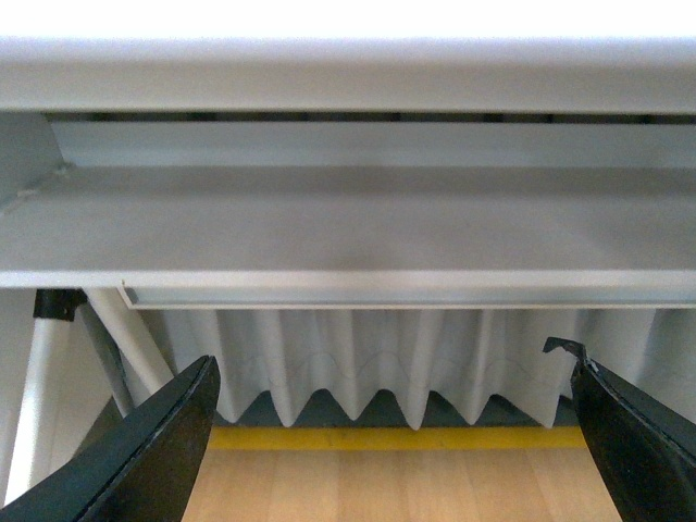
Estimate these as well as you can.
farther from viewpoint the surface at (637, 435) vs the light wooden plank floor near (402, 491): The light wooden plank floor near (402, 491).
